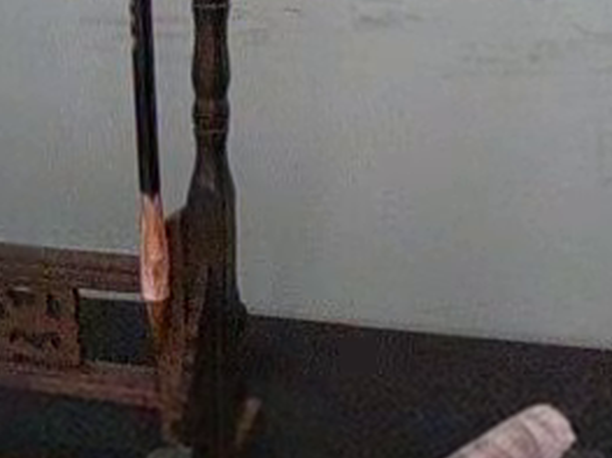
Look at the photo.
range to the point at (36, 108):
19.4 in
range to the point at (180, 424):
12.7 in
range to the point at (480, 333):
19.2 in
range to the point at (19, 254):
13.4 in
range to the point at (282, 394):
17.3 in
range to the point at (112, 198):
19.9 in
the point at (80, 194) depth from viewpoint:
20.1 in
